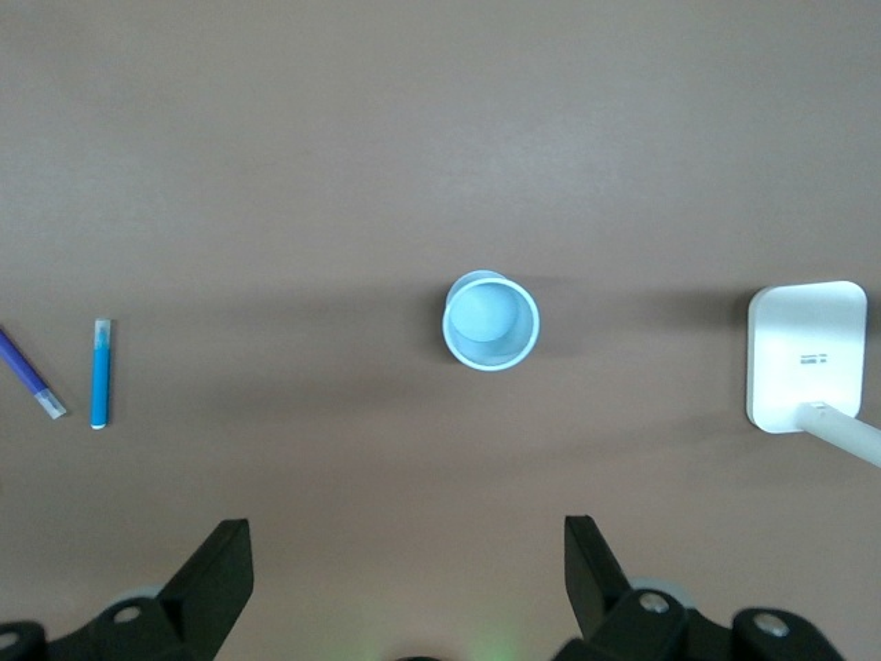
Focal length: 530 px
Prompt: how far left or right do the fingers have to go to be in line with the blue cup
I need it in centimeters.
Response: right by 6.7

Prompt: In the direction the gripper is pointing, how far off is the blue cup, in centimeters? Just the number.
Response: 43.6

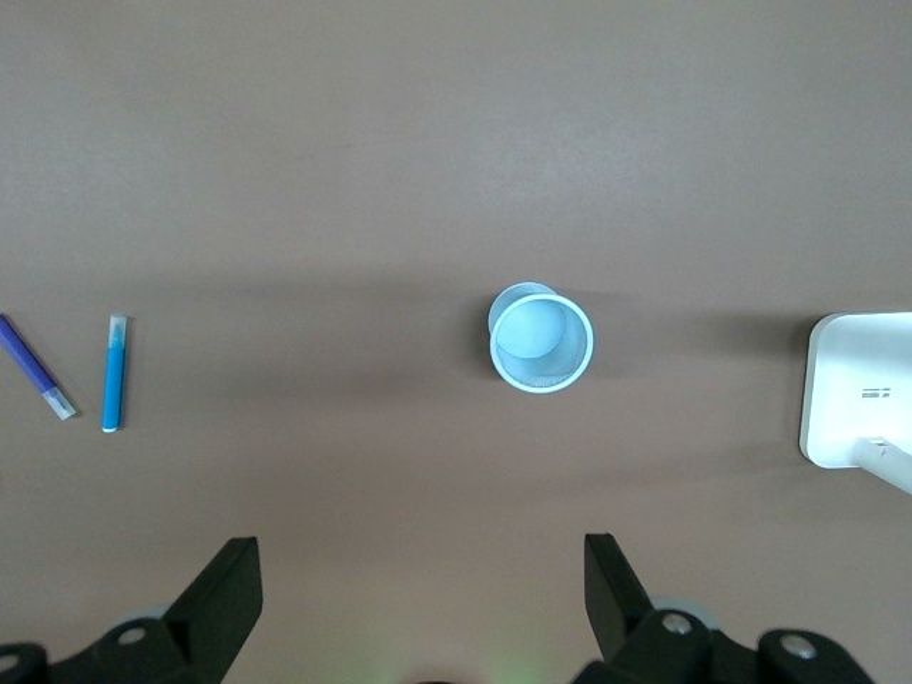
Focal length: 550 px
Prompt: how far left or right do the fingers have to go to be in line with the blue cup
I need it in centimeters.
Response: right by 10.3

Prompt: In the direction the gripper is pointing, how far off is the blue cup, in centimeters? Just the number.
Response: 41.7

